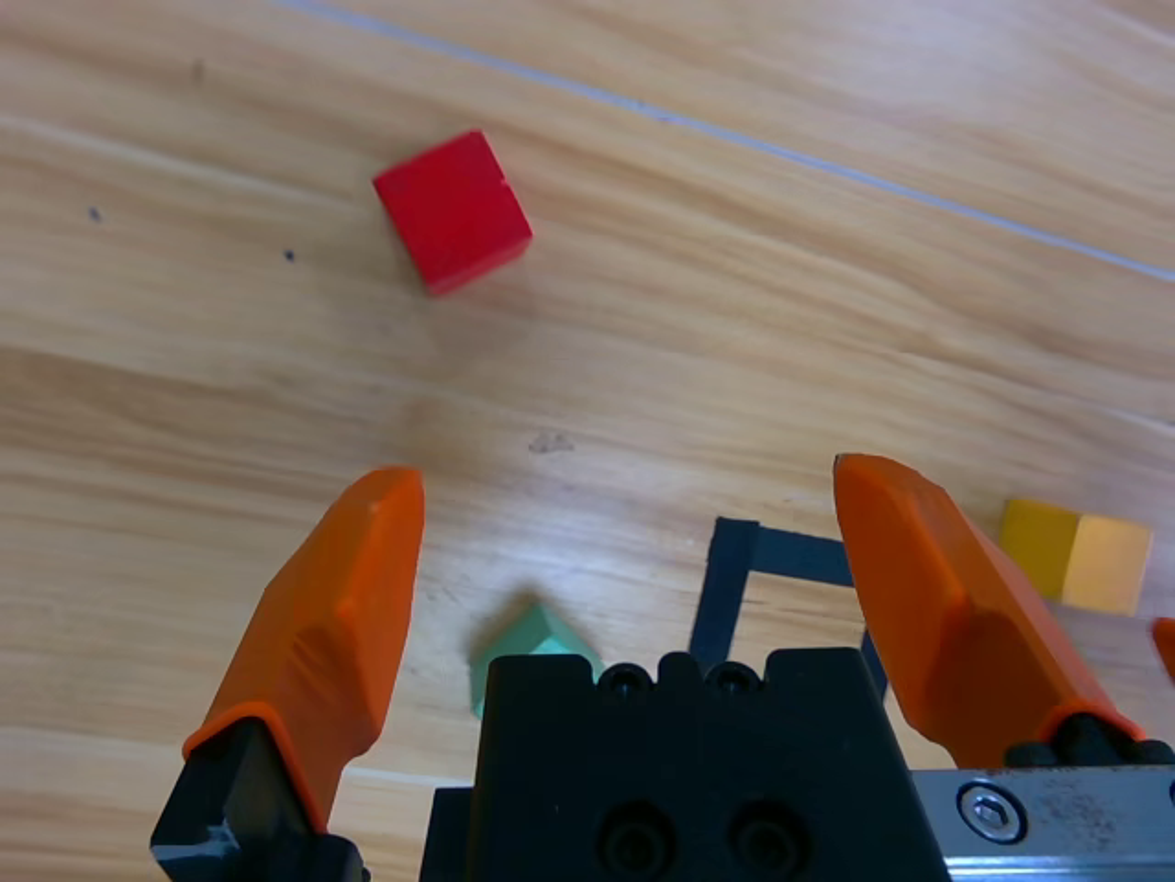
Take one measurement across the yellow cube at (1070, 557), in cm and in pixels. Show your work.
Actual size ≈ 3.8 cm
Opposite edges: (1061, 601), (1081, 513)
Apparent size = √((1081 − 1061)² + (601 − 513)²) = 90 px
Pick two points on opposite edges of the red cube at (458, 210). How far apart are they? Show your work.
Actual size ≈ 3.9 cm
Opposite edges: (402, 238), (507, 186)
Apparent size = √((507 − 402)² + (238 − 186)²) = 117 px
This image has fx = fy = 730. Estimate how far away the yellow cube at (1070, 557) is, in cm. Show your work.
Distance from the camera = focal length × actual size / apparent size = 730 × 3.8 / 90 = 30.8 cm
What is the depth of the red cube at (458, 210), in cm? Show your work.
Distance from the camera = focal length × actual size / apparent size = 730 × 3.9 / 117 = 24.3 cm
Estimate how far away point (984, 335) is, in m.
0.325
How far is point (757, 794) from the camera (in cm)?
6.6
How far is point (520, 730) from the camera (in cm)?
7.3
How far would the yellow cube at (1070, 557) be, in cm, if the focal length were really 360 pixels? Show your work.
Distance from the camera = focal length × actual size / apparent size = 360 × 3.8 / 90 = 15.2 cm
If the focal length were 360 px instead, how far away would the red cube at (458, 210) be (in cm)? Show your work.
Distance from the camera = focal length × actual size / apparent size = 360 × 3.9 / 117 = 12.0 cm
